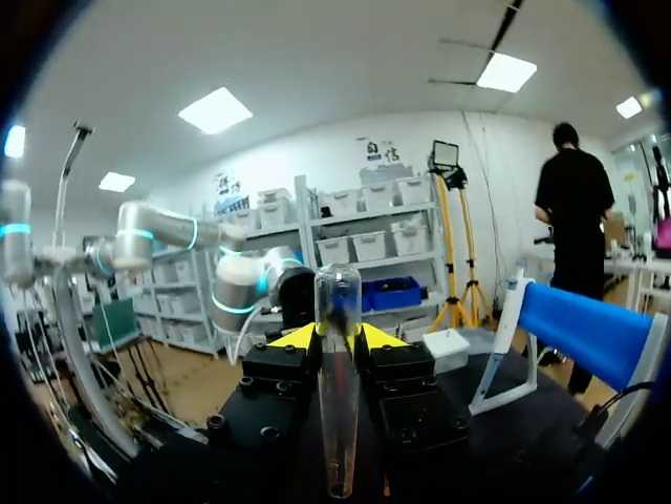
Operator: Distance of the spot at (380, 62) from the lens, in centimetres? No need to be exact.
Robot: 141 cm
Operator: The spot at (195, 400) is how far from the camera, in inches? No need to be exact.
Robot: 49 in
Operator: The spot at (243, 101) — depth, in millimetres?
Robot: 1698 mm
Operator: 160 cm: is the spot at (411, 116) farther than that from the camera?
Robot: Yes
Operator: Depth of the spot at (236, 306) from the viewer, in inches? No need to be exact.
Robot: 16 in
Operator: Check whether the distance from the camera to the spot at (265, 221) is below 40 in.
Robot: No
